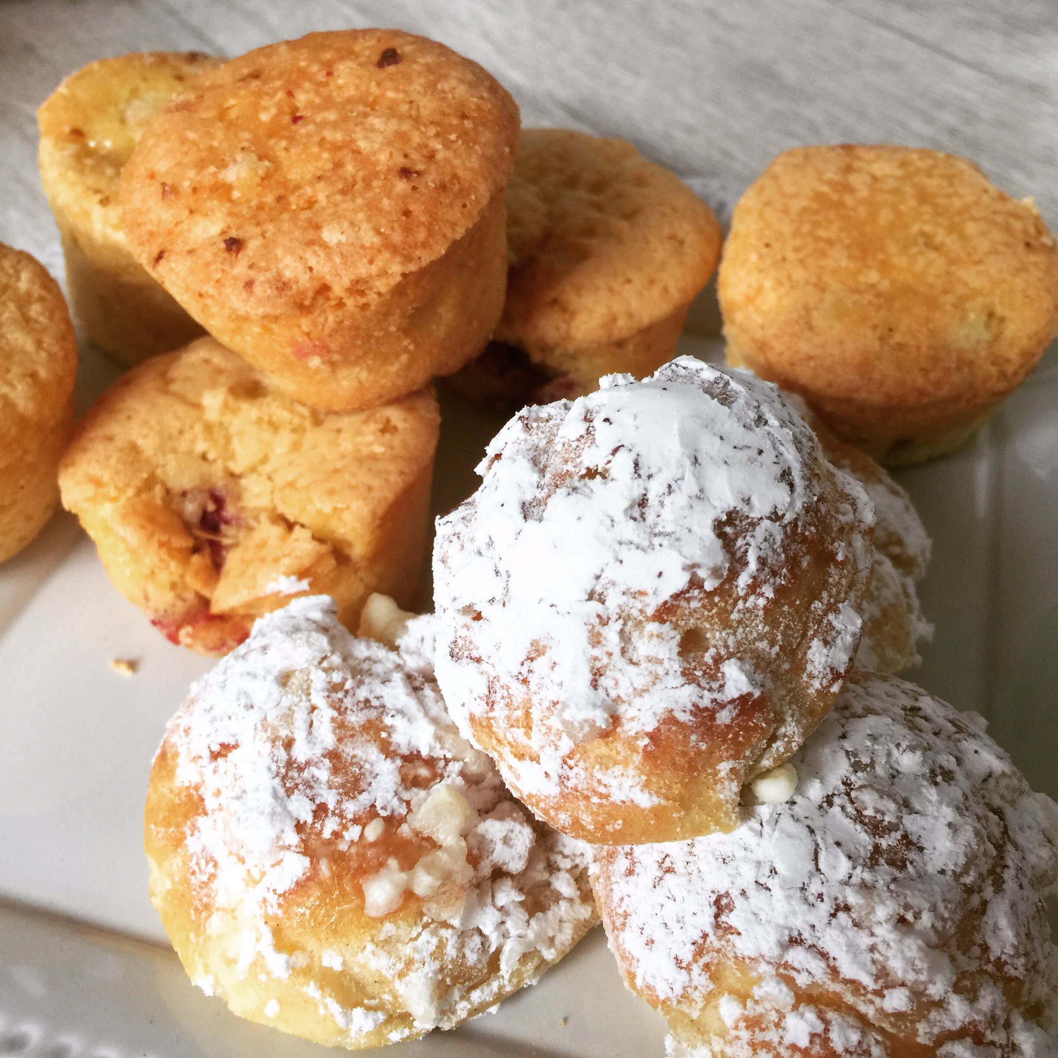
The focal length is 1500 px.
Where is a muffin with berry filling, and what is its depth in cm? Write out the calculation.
Location: (247, 494)
Edges: (62, 478), (424, 513)
Apparent span = sqrt((424 - 62)^2 + (513 - 478)^2) = 364 px
Actual span ≈ 4.8 cm
Depth = focal length * actual span / apparent span = 1500 * 4.8 / 364 = 19.8 cm
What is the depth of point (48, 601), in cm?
21.1
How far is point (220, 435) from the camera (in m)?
0.20
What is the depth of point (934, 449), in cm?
22.3
